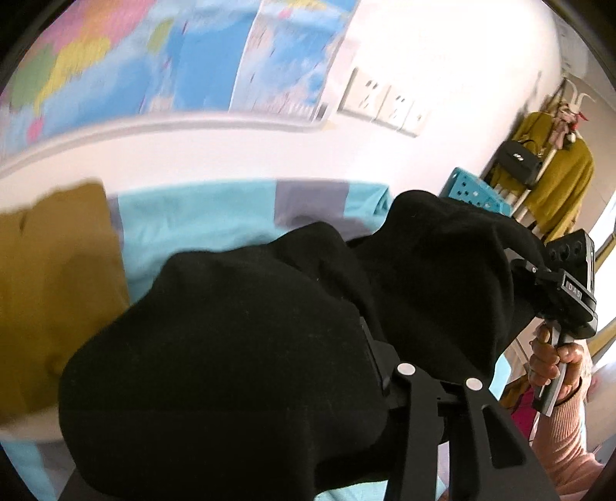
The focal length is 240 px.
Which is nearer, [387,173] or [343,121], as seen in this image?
[343,121]

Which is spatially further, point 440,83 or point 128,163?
point 440,83

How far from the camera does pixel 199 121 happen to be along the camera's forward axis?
0.266 metres

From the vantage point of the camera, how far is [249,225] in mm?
366

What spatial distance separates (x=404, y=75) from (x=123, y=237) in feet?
1.888

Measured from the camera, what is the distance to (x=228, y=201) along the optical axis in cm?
36.7

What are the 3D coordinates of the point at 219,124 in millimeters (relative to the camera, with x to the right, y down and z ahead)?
(-131, -203, 288)

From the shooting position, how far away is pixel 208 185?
1.149 feet

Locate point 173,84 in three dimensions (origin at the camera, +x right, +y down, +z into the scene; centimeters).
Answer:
(-17.2, -22.7, 19.9)

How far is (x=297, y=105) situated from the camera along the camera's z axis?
12.27 inches

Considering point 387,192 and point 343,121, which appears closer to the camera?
point 343,121

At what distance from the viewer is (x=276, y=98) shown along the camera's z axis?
0.285 m

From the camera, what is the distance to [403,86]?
1.182ft

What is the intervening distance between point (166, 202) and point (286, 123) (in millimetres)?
230

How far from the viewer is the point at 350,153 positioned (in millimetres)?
466

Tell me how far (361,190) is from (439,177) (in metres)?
0.389

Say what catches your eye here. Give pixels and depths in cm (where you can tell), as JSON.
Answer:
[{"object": "blue bed sheet", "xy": [200, 224], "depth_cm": 33.3}, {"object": "blue perforated crate", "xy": [474, 189], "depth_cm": 67.2}, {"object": "coat rack", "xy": [544, 163]}, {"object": "large black garment", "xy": [239, 339]}, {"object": "mustard garment", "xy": [50, 289]}]

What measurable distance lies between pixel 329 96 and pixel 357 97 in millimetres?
69
